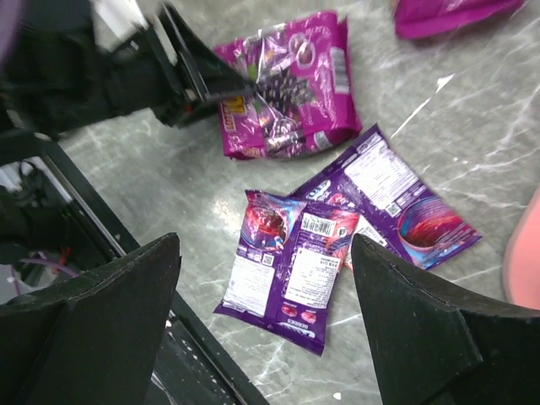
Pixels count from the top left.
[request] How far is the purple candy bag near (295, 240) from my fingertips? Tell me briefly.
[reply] Right now, the purple candy bag near (295, 240) is 22.8 cm from the gripper tips.
